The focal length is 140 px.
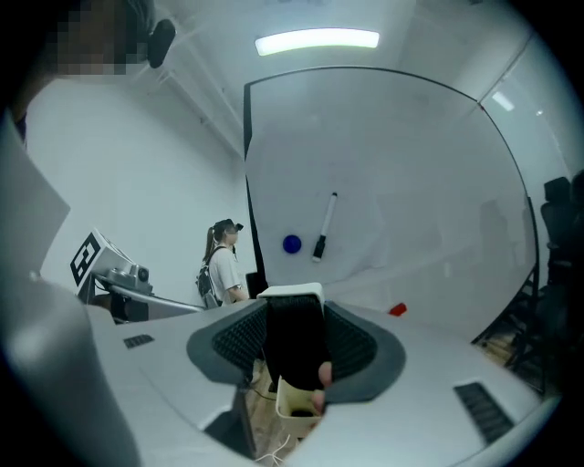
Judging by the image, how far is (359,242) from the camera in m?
0.210

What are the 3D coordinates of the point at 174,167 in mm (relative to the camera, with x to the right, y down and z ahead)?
(-1459, -805, 1290)

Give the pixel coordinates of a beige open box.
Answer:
(290, 401)

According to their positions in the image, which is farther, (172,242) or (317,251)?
(172,242)

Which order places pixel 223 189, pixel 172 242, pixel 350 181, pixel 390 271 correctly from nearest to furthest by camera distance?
pixel 390 271
pixel 350 181
pixel 172 242
pixel 223 189

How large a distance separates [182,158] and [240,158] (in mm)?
1499

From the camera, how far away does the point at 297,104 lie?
0.266 meters

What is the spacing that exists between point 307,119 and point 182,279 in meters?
1.756

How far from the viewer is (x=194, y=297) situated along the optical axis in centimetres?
132.6

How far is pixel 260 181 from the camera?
0.812ft

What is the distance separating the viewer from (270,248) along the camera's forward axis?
228mm

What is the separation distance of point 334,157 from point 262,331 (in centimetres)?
27.8

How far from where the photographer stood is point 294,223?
0.229m

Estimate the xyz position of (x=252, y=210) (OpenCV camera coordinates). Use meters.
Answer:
(-0.075, -0.041, 0.243)

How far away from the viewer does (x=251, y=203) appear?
0.802 feet

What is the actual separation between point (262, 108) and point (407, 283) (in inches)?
19.77

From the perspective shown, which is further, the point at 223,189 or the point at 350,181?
the point at 223,189

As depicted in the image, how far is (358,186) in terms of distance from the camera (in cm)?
22.2
